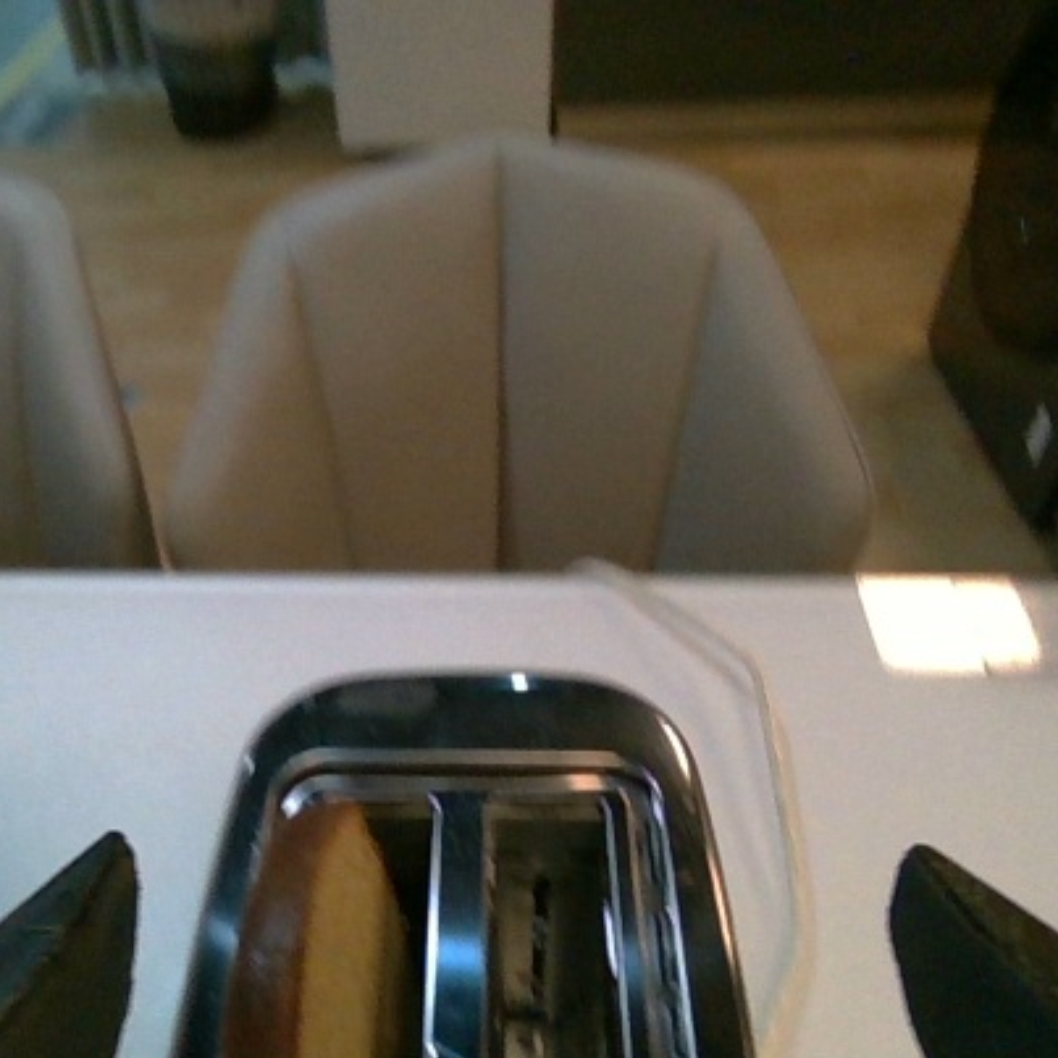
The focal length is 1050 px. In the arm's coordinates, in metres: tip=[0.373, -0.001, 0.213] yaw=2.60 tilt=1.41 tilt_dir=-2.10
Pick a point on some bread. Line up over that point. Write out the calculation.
Bread: at (311, 1009)
Where the gripper would land: below the picture
Offset right in the picture ~ -0.044 m
Offset up in the picture ~ 0.074 m
Picture right, in the arm's axes = (cos(yaw), sin(yaw)) = (cos(2.60), sin(2.60)) = (-0.857, 0.516)
Picture up, in the arm's axes = (-sin(yaw), cos(yaw)) = (-0.516, -0.857)
Move = offset right * picture right + offset up * picture up = -0.044 * (-0.857, 0.516) + 0.074 * (-0.516, -0.857) = (0.000, -0.086) m
Goal = tip + move = (0.373, -0.001) + (0.000, -0.086) = (0.373, -0.087) m
Length of the move = sqrt(0.000**2 + (-0.086)**2) = 0.086 m
Lined up before the move (within 0.02 m)? 0.086 >= 0.02, so no
